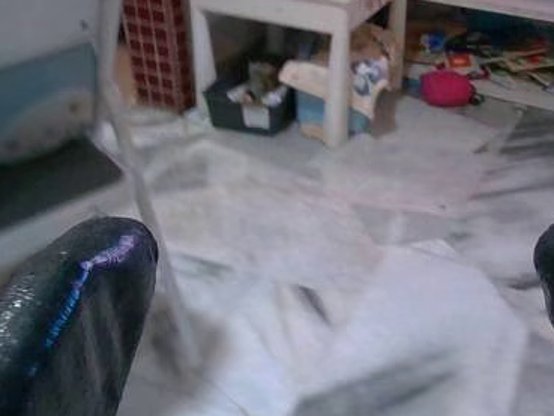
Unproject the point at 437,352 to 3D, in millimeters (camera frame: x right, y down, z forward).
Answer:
(280, 251, 1056)

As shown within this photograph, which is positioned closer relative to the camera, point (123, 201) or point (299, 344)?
point (123, 201)

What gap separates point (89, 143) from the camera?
885 millimetres

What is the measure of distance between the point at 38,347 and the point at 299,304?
1111 millimetres

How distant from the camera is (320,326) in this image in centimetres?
111.2

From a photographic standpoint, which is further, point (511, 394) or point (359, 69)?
point (359, 69)

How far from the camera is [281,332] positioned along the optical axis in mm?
1105

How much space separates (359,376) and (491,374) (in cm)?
22.2

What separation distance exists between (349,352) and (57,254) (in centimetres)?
102.4

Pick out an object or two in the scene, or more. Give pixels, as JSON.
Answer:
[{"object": "white side table", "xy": [286, 2]}]

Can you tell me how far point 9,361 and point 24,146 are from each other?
84.1cm

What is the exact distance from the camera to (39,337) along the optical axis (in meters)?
0.064

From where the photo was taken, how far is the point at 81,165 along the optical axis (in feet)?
2.787

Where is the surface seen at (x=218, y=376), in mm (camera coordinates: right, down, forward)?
(-98, 282, 1031)

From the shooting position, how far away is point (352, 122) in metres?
1.635

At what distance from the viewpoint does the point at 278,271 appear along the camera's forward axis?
4.048ft

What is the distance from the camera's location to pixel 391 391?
99.7 centimetres

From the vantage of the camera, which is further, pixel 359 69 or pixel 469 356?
pixel 359 69
